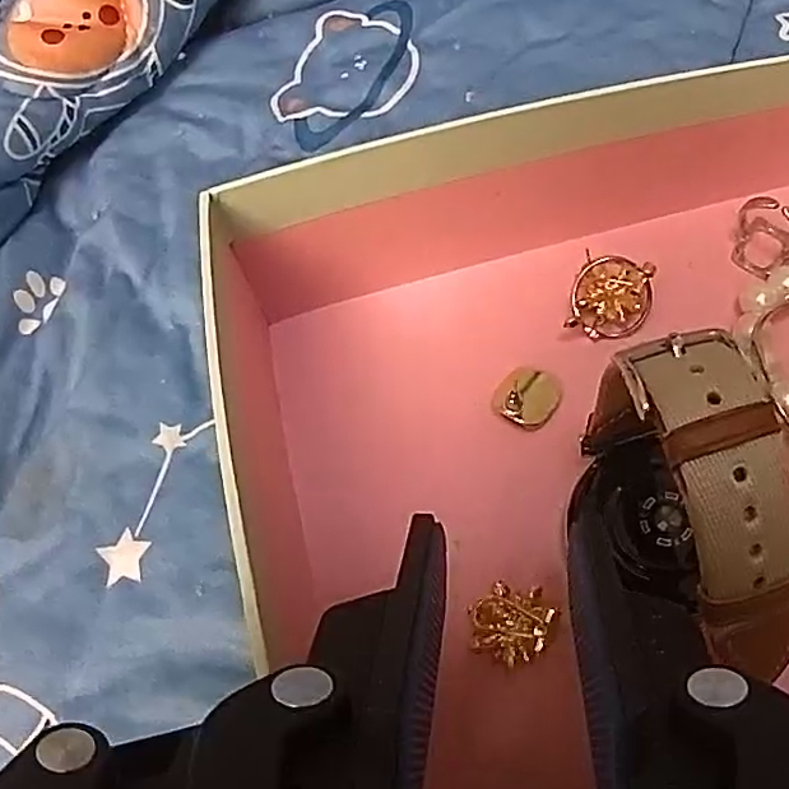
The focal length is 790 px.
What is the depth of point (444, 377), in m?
0.182
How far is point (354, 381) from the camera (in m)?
0.182
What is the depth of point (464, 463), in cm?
17.0
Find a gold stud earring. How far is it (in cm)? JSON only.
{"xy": [530, 393], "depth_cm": 17.6}
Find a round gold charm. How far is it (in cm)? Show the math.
Location: (613, 297)
Edge pixels: (605, 340), (618, 255)
Size in pixels = √((618 - 605)² + (340 - 255)²) = 86 px
Actual size ≈ 2.0 cm
Distance = focal length × actual size / size in pixels = 790 × 2.0 / 86 = 18.4 cm
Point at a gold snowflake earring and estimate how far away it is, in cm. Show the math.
Location: (514, 625)
Edge pixels: (482, 655), (544, 590)
Size in pixels = √((544 - 482)² + (655 - 590)²) = 90 px
Actual size ≈ 1.8 cm
Distance = focal length × actual size / size in pixels = 790 × 1.8 / 90 = 15.8 cm
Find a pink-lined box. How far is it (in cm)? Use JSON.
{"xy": [237, 404], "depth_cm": 13.5}
